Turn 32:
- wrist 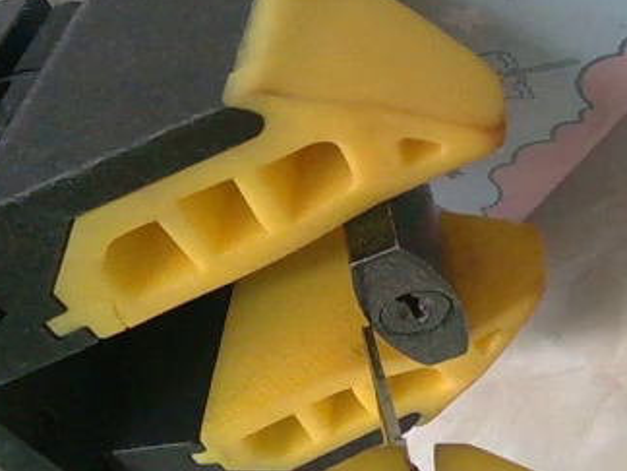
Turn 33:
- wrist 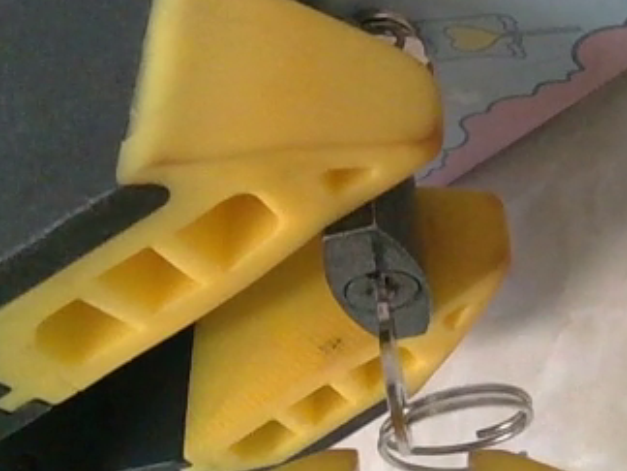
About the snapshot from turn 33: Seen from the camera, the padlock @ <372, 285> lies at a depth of 0.108 metres.
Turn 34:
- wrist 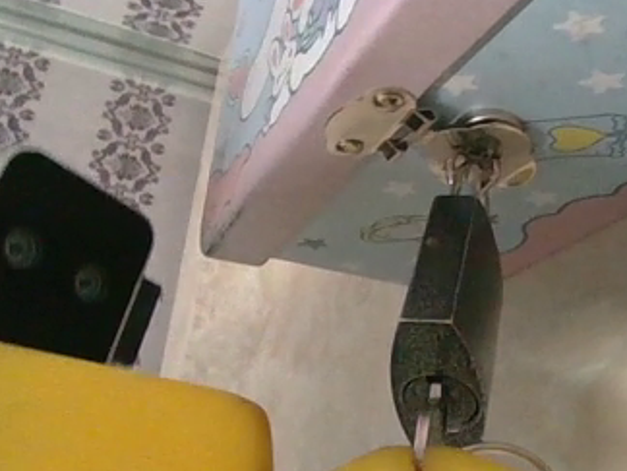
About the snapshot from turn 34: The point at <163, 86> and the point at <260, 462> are 0.818 metres apart.
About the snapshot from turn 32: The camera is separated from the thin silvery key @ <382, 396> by 0.107 metres.
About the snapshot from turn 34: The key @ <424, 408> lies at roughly 0.105 metres from the camera.
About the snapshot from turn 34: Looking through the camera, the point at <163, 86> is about 0.875 metres away.
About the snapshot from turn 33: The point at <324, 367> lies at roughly 0.119 metres from the camera.
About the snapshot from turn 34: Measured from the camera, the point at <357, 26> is 0.110 metres away.
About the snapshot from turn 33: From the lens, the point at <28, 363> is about 0.099 metres away.
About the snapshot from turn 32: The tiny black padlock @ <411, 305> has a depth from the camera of 0.102 metres.
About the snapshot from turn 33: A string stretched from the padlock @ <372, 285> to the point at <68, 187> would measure 0.043 metres.
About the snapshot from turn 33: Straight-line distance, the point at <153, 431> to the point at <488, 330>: 0.085 metres.
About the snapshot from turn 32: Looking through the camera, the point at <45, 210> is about 0.085 metres away.
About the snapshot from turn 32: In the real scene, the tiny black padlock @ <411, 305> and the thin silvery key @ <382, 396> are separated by 0.014 metres, point to point.
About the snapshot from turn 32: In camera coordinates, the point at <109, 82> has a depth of 0.093 metres.
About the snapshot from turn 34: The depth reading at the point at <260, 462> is 0.097 metres.
